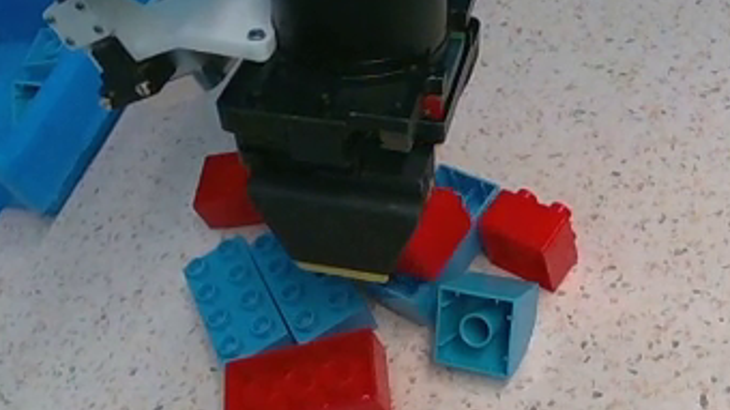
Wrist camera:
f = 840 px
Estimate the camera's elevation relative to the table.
0.297m

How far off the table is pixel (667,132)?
0.000m

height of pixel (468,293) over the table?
0.031m

